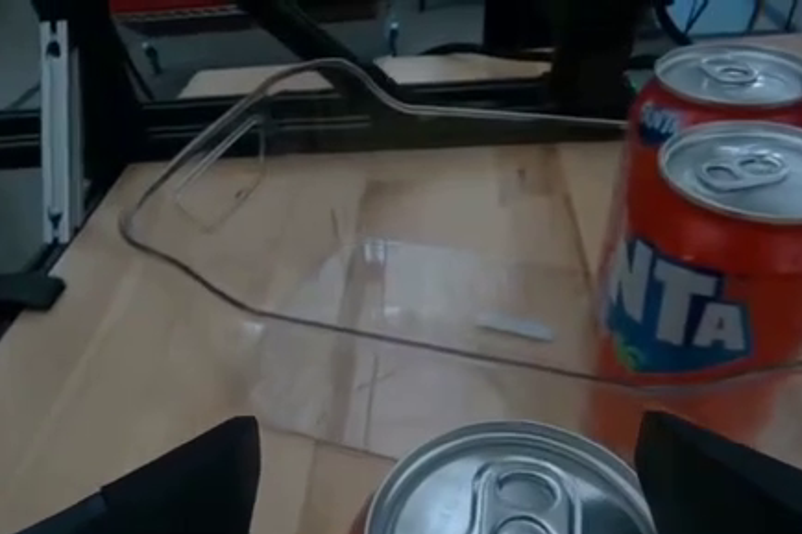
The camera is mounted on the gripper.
How far should you strafe to line up with the red can at 740,246?
=> Right by 0.084 meters
What is the remaining forward travel for the fingers to reach the red can at 740,246?
=> Around 0.061 meters
